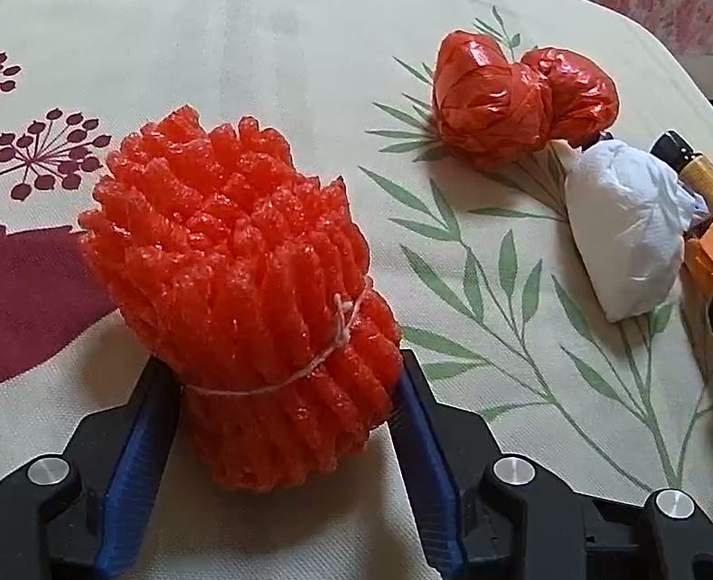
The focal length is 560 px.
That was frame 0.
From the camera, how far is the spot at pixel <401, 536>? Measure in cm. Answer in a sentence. From where the picture was taken, the spot at pixel <401, 536> is about 12.1 cm away.
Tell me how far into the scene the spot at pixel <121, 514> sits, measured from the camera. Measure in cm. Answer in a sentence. The estimated depth of the spot at pixel <121, 514> from the camera is 7.2 cm.
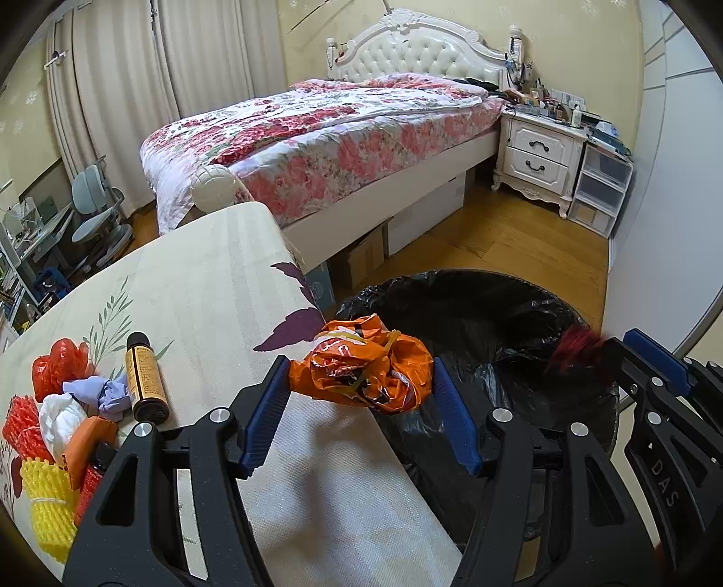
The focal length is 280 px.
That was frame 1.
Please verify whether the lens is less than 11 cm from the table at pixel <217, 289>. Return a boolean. false
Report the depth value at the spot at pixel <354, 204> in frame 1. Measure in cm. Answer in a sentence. The distance between the lens and the spot at pixel <354, 204> in frame 1 is 80.5 cm.
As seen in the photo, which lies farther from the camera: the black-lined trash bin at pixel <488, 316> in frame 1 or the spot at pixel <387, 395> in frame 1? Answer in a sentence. From the camera's viewpoint, the farther of the black-lined trash bin at pixel <488, 316> in frame 1 and the spot at pixel <387, 395> in frame 1 is the black-lined trash bin at pixel <488, 316> in frame 1.
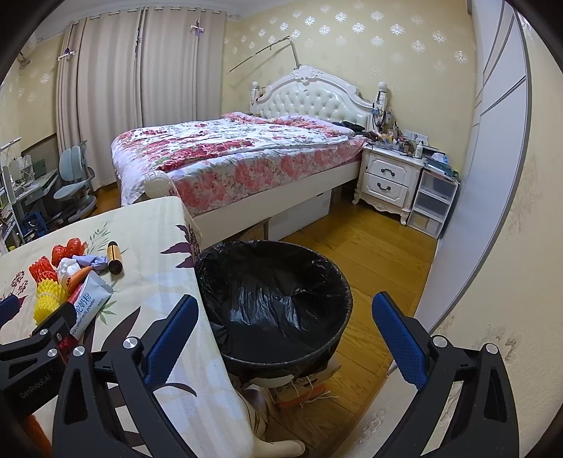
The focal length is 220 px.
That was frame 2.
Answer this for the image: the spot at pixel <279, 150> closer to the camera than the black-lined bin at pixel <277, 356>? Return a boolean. false
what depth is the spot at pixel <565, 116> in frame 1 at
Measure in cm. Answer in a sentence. Looking through the camera, the spot at pixel <565, 116> in frame 1 is about 115.1 cm away.
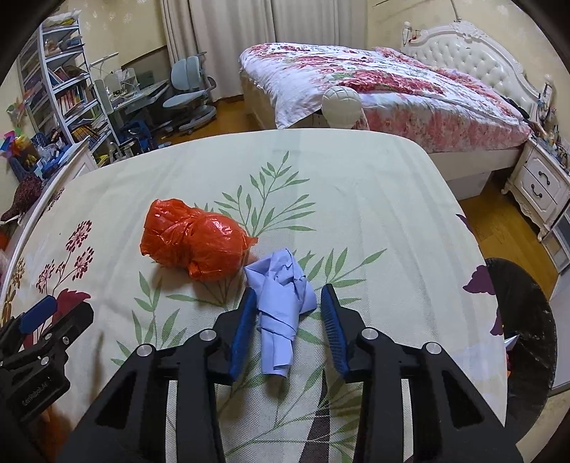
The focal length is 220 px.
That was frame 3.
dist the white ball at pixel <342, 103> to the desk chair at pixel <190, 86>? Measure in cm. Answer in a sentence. Taking depth into account, the white ball at pixel <342, 103> and the desk chair at pixel <190, 86> are 219.1 cm apart.
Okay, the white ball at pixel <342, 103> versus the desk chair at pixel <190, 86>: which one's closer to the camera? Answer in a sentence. When the white ball at pixel <342, 103> and the desk chair at pixel <190, 86> are compared by distance to the camera, the closer is the white ball.
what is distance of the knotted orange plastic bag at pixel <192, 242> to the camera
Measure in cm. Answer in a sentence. Relative to the camera, the knotted orange plastic bag at pixel <192, 242> sits at a depth of 11.9 cm.
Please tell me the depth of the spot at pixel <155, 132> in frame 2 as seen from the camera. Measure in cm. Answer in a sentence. Measured from the camera, the spot at pixel <155, 132> in frame 2 is 162.3 cm away.
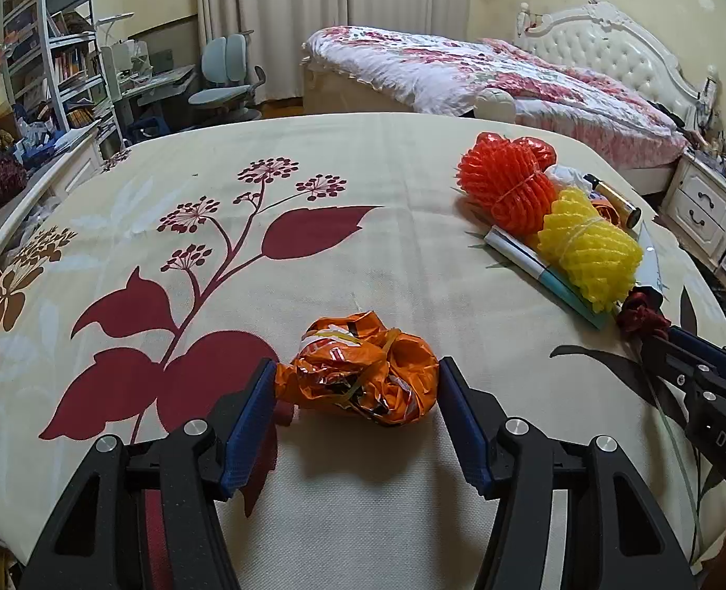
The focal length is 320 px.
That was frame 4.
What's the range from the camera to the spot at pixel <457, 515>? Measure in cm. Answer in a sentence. In this image, the depth of the spot at pixel <457, 515> is roughly 9.6 cm.
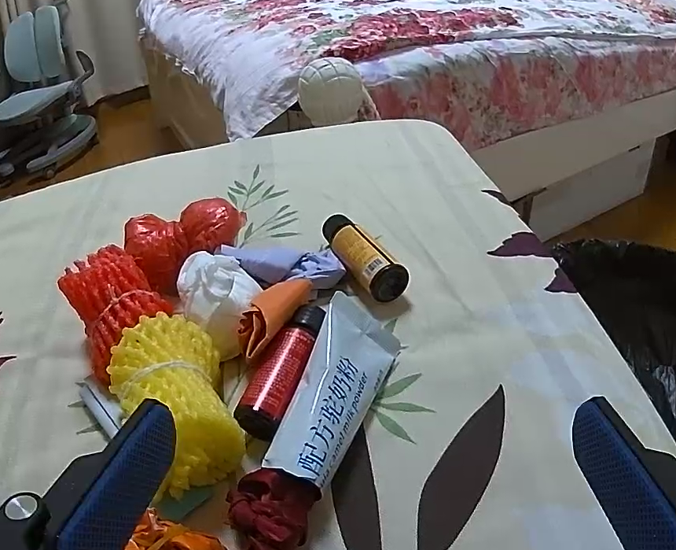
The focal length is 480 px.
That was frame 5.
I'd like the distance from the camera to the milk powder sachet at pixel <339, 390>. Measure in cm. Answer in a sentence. The depth of the milk powder sachet at pixel <339, 390> is 19.6 cm.
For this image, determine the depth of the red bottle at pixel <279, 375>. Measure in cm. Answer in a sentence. The depth of the red bottle at pixel <279, 375> is 20.8 cm.
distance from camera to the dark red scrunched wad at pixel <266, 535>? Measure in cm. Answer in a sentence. The distance between the camera and the dark red scrunched wad at pixel <266, 535> comes out to 14.6 cm.
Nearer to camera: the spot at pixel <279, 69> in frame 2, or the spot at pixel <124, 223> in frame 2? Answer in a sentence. Out of the spot at pixel <279, 69> in frame 2 and the spot at pixel <124, 223> in frame 2, closest to the camera is the spot at pixel <124, 223> in frame 2.
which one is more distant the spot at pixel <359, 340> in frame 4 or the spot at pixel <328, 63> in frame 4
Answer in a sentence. Between the spot at pixel <359, 340> in frame 4 and the spot at pixel <328, 63> in frame 4, the greater distance from the camera belongs to the spot at pixel <328, 63> in frame 4.
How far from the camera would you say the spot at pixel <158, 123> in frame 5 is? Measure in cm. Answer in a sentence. The distance between the lens and the spot at pixel <158, 123> in frame 5 is 226.0 cm.
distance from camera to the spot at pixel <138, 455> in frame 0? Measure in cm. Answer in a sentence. The scene depth at the spot at pixel <138, 455> in frame 0 is 8.2 cm.
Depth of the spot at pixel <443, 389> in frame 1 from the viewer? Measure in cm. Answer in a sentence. The depth of the spot at pixel <443, 389> in frame 1 is 9.5 cm.
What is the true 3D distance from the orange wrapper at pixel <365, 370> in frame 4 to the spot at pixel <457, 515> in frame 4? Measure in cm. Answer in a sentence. Going straight from the orange wrapper at pixel <365, 370> in frame 4 to the spot at pixel <457, 515> in frame 4 covers 6.8 cm.
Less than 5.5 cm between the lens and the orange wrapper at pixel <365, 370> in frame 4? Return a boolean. false
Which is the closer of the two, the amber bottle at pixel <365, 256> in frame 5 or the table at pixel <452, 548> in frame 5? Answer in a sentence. Between the amber bottle at pixel <365, 256> in frame 5 and the table at pixel <452, 548> in frame 5, the one that comes first in depth is the table.
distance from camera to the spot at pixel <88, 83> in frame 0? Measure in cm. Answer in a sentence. The z-distance from the camera to the spot at pixel <88, 83> in frame 0 is 18.0 cm.
